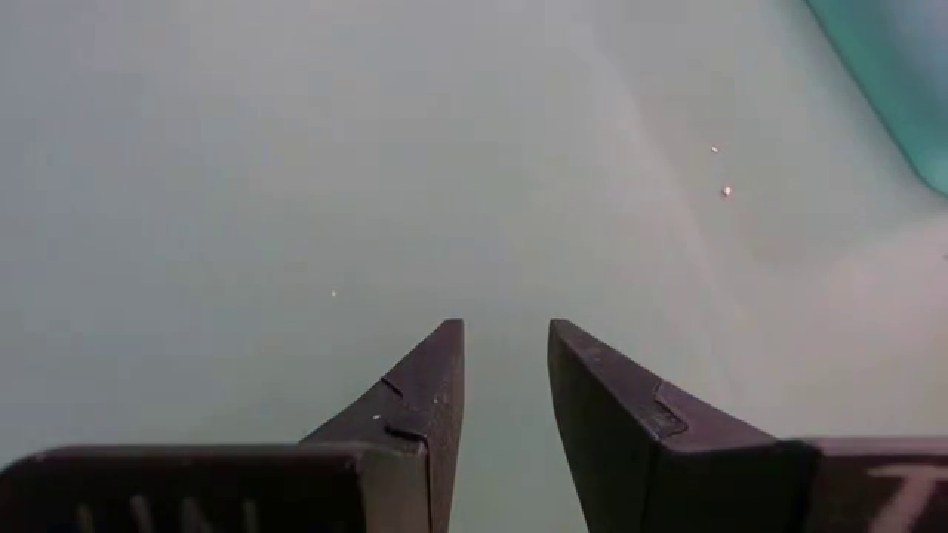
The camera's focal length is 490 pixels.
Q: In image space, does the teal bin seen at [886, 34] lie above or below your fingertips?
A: In the shot, the teal bin seen at [886, 34] is above the fingertips.
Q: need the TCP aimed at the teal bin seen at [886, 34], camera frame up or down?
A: The answer is up.
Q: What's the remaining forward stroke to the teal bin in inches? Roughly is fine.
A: Around 4 in to go.
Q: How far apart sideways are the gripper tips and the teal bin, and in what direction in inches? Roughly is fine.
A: Looks like 6 in to the right.
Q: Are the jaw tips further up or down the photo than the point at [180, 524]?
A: The jaw tips are further up in the photo.
